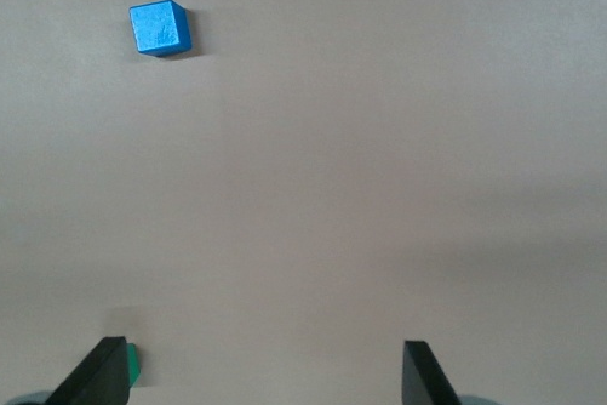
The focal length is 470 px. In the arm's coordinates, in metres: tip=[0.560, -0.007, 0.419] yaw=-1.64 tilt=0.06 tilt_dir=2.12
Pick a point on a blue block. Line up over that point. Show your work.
Blue block: pixel (161, 33)
Going straight down, the gripper lands at: (305, 178)
Gap right in the picture ≈ -0.153 m
Gap up in the picture ≈ 0.168 m
Picture right, in the arm's axes = (cos(yaw), sin(yaw)) = (cos(-1.64), sin(-1.64)) = (-0.069, -0.998)
Picture up, in the arm's axes = (-sin(yaw), cos(yaw)) = (0.998, -0.069)
Move = gap right · picture right + gap up · picture up = -0.153 · (-0.069, -0.998) + 0.168 · (0.998, -0.069) = (0.178, 0.141) m
Target = tip + move = (0.560, -0.007) + (0.178, 0.141) = (0.738, 0.134) m
Length of the move = √(0.178² + 0.141²) = 0.227 m
Lined up to begin with (within 0.02 m)? 0.227 ≥ 0.02, so no
